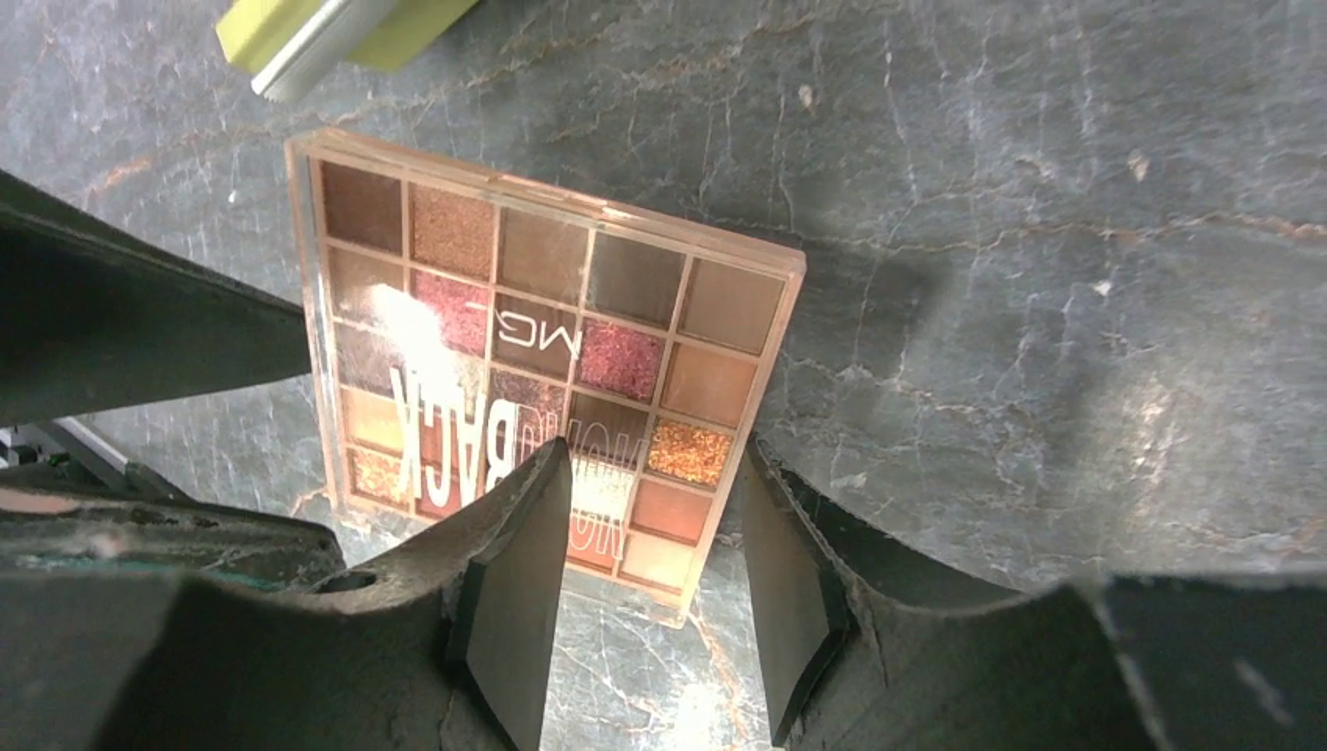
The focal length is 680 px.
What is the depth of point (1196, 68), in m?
0.13
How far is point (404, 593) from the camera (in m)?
0.07
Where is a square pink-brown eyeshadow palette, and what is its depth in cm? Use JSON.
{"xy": [532, 312], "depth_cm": 13.8}
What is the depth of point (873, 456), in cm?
16.6
